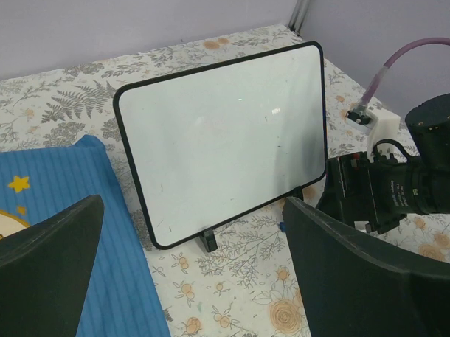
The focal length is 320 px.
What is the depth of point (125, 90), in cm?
33.5
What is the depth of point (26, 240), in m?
0.090
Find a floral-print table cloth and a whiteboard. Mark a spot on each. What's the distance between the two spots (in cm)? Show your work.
Floral-print table cloth: pixel (229, 293), depth ~ 40.3 cm
Whiteboard: pixel (222, 122), depth ~ 39.2 cm
Gap in the image plane ~ 21.5 cm
Depth gap = 40.3 - 39.2 = 1.1 cm
Straight-line distance = sqrt(gap in the image plane**2 + depth gap**2) = sqrt(21.5**2 + 1.1**2) = 21.5 cm
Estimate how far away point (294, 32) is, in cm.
90.9
